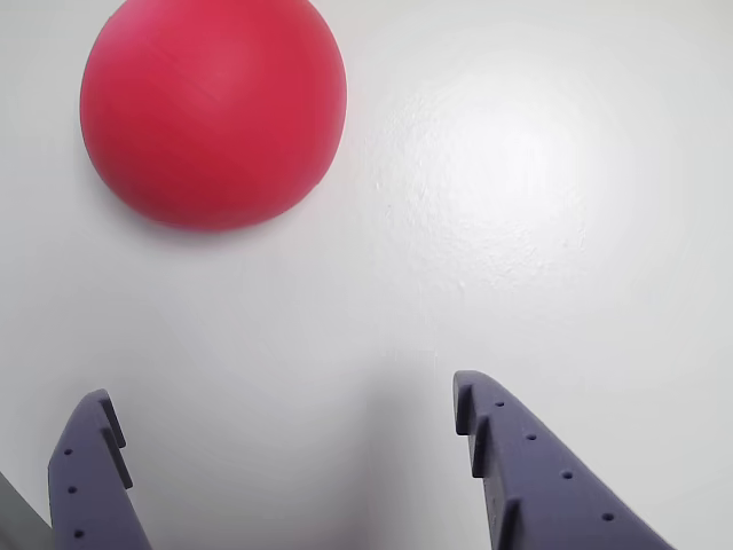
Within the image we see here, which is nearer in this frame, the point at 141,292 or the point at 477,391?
the point at 477,391

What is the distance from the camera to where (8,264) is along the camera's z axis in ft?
0.532

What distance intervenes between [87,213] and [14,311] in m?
0.043

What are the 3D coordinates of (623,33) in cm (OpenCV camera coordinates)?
(6.4, -7.2, 16.9)

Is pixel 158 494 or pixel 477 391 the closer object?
pixel 477 391

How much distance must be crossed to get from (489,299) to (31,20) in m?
0.182

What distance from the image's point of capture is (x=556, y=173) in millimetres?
168

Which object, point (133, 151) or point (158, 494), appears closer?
point (133, 151)

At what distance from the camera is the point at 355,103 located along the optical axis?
166 mm

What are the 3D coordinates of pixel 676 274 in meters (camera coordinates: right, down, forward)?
(0.077, 0.001, 0.169)

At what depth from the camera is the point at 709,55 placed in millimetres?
169

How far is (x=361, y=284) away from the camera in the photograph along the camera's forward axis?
6.56 inches

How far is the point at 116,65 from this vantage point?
0.100 metres

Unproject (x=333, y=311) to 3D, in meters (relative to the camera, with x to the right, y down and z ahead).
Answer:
(-0.021, 0.011, 0.166)

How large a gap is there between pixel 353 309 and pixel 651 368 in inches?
3.41

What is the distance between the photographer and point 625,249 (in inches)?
6.63

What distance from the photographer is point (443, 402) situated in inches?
6.58

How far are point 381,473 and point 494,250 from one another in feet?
0.226

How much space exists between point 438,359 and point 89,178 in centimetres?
11.5

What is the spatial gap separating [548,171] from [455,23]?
50 mm

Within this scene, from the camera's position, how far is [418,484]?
16.7 cm
